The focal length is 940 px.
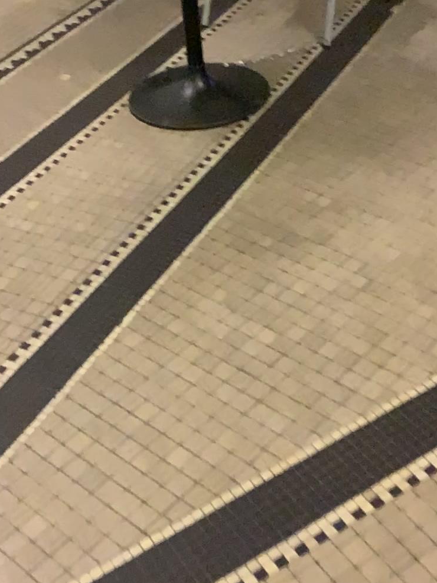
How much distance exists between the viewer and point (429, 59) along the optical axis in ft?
9.61

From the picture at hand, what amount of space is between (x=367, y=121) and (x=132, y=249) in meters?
0.84

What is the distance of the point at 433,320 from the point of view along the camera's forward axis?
6.35 ft

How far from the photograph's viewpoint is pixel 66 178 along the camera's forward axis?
2517 mm

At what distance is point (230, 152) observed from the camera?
257cm

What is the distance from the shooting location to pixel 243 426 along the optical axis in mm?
1748

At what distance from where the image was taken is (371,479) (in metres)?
1.62

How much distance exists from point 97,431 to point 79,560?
11.4 inches

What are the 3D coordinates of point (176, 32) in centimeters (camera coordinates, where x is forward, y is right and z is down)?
(322, -14, -89)

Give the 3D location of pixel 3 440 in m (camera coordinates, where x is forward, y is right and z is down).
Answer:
(1.77, -0.40, 0.28)

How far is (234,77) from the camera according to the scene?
2.91 m

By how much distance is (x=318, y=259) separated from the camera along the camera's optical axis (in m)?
2.14

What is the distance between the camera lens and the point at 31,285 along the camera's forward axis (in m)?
2.15

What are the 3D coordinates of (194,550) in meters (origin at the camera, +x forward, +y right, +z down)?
(1.54, -0.04, 0.42)
